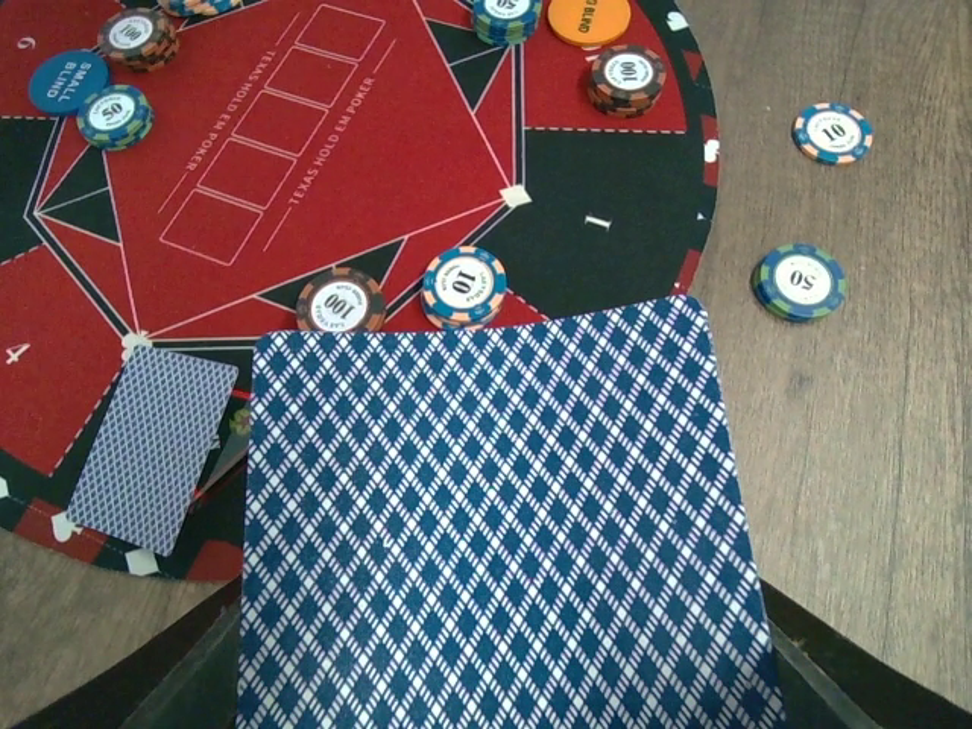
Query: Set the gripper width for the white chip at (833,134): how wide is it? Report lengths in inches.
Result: 1.7 inches.
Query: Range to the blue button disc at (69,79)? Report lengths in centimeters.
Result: 35.4 centimeters.
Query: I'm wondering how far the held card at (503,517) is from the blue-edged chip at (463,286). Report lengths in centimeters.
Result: 22.1 centimeters.
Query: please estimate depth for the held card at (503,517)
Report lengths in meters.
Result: 0.071 meters.
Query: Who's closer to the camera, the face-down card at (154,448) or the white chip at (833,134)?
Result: The face-down card.
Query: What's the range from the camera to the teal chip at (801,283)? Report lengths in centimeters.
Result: 28.4 centimeters.
